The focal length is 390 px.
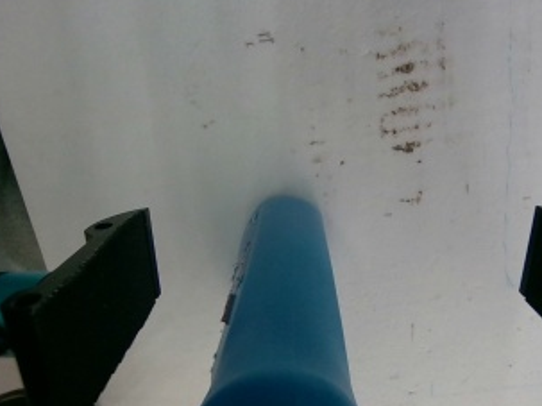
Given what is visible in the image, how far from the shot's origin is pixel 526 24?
20.6 cm

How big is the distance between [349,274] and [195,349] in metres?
0.121

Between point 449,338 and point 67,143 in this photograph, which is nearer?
point 67,143

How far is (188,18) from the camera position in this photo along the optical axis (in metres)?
0.216

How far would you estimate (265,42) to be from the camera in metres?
0.217

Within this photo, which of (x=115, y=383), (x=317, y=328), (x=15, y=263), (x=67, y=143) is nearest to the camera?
(x=317, y=328)

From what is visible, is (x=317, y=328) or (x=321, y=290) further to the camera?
(x=321, y=290)

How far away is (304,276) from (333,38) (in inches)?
5.45

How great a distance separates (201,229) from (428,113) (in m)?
0.156

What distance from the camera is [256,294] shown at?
0.138 meters

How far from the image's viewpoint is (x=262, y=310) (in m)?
0.128

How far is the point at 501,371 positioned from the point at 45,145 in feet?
1.125

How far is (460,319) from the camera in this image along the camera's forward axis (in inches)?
10.31

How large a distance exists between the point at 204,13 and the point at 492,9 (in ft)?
0.523

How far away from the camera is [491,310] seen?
25.9 centimetres

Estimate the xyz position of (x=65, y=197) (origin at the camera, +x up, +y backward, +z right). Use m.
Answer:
(0.003, -0.250, -0.127)

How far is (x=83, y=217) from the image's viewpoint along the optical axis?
0.253 m

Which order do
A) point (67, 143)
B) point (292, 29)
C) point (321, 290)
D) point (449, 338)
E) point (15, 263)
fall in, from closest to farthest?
point (321, 290) < point (292, 29) < point (67, 143) < point (449, 338) < point (15, 263)

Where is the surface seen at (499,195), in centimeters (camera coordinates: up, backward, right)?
(0.5, -23.5, 14.4)

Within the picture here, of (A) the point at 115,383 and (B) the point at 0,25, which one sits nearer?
(B) the point at 0,25

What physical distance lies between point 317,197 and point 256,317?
0.128 m

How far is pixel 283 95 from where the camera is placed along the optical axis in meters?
0.225

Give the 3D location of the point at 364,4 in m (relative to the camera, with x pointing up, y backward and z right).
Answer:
(0.109, -0.208, 0.051)
